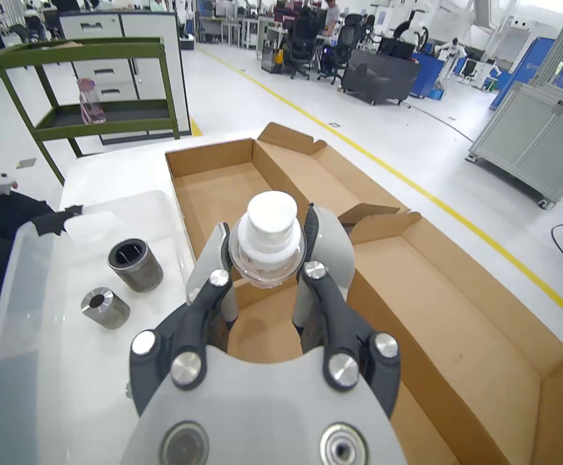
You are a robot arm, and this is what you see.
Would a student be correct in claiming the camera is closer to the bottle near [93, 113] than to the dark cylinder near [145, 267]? no
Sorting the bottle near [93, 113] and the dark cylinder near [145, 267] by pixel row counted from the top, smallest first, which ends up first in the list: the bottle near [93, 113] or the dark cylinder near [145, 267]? the bottle
